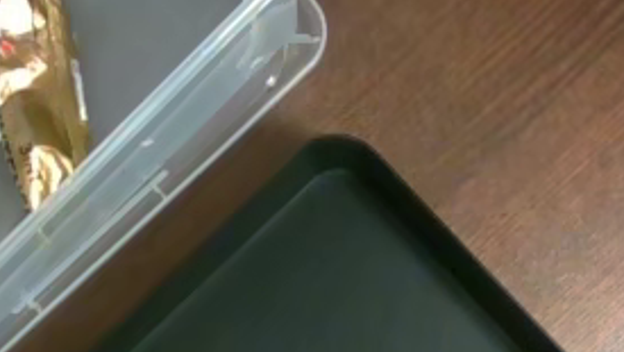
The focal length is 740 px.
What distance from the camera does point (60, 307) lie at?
1.198 feet

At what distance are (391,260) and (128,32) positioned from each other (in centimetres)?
17.7

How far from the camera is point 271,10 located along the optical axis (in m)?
0.296

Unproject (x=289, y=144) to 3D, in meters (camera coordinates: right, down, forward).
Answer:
(-0.011, -0.015, 0.369)

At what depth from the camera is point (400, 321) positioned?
0.354 m

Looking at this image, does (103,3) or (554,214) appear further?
(103,3)

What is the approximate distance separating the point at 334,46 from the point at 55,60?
133 mm

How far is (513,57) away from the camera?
0.368 m

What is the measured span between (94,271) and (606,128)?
26.1cm

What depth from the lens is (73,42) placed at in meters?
0.386

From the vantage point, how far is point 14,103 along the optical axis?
1.094 feet

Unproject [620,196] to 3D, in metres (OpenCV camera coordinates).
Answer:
(0.148, 0.010, 0.356)

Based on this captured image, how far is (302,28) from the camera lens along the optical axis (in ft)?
1.208

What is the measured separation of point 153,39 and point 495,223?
0.195 meters

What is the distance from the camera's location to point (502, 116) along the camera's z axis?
0.364m

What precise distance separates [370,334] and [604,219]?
4.92 inches

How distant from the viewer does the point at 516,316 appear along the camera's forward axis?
350 millimetres

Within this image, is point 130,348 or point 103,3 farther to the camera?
point 103,3

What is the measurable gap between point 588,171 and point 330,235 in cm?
12.8

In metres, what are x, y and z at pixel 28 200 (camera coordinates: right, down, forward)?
(-0.134, 0.012, 0.346)
